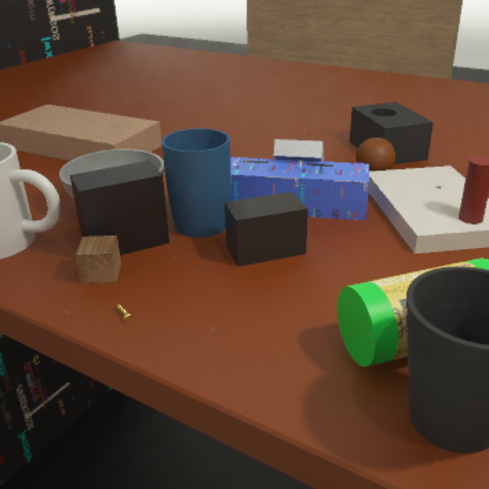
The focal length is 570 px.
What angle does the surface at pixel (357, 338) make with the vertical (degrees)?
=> 0°
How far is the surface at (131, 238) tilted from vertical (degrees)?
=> 0°
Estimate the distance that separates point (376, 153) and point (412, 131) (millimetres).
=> 68 mm
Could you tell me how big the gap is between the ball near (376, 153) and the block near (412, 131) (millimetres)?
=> 5 mm
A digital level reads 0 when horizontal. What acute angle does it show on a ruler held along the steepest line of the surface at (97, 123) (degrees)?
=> 0°
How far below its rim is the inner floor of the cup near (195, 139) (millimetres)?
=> 76 mm
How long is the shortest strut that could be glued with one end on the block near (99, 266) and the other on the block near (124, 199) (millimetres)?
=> 5 mm
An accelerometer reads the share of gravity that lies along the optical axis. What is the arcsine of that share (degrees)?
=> 30°
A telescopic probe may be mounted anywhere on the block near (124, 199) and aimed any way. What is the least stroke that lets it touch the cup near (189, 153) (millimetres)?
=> 8 mm
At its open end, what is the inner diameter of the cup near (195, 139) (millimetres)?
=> 52 mm
